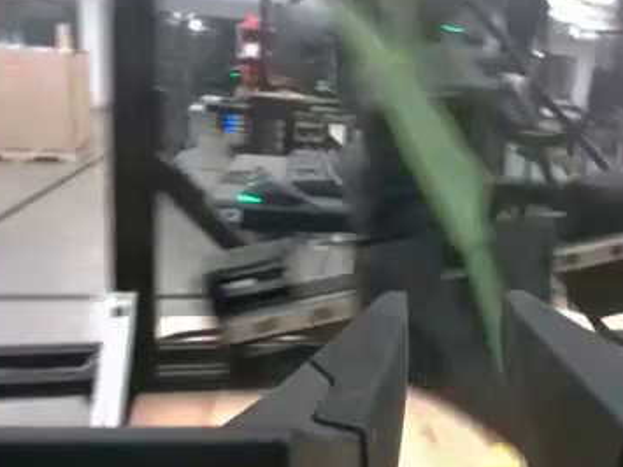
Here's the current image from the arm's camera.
farther from camera: the spot at x=42, y=95 than the spot at x=423, y=438? Format: JSON -> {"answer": true}
How much distance lies between the spot at x=501, y=125 and the spot at x=42, y=95, point to point (millimeters)? Format: JSON -> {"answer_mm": 5223}
Find the distance between the spot at x=613, y=234 and the camera. Report lengths in millimeters. Format: JSON -> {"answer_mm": 220}
